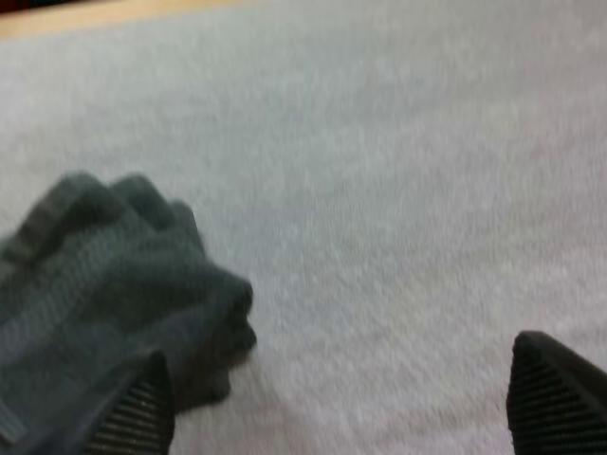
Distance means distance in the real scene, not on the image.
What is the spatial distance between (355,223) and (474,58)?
249 millimetres

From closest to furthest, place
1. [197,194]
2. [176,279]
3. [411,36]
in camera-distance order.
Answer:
[176,279], [197,194], [411,36]

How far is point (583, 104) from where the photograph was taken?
519 mm

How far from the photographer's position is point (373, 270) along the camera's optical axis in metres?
0.40

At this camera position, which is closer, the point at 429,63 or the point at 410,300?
the point at 410,300

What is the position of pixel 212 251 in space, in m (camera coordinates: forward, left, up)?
(0.418, 0.076, -0.010)

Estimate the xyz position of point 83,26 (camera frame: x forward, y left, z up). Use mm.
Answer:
(632, 253, 230)

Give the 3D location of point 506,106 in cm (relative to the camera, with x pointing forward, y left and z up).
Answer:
(51.9, -16.9, 11.7)

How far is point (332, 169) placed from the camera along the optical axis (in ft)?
1.55

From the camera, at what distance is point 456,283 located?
1.289 ft

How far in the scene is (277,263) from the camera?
0.41 m

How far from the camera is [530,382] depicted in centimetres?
9.0

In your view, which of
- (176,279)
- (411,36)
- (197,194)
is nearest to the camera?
(176,279)

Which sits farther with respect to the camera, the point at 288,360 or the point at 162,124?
the point at 162,124

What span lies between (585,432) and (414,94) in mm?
489

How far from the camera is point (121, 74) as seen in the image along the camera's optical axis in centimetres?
57.0

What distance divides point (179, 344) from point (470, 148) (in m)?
0.30

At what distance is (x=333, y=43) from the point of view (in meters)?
0.60

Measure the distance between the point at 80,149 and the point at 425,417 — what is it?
0.36 meters

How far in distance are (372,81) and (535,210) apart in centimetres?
20.5

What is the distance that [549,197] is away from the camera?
0.44 m

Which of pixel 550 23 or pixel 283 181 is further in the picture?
pixel 550 23

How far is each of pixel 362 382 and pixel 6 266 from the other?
22.8 centimetres
